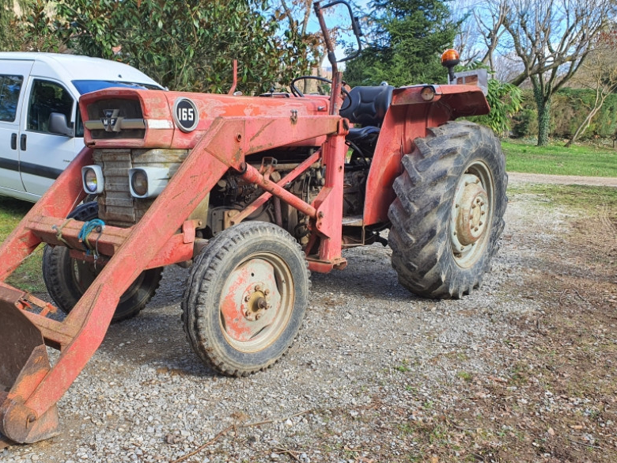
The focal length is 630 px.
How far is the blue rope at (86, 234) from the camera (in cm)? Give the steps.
Edge pixels: (96, 218), (88, 255)
Real size ≈ 21.0 cm
Size in pixels = √((96 - 88)² + (255 - 218)²) = 38 px
Distance = focal length × real size / size in pixels = 630 × 21.0 / 38 = 348.2 cm
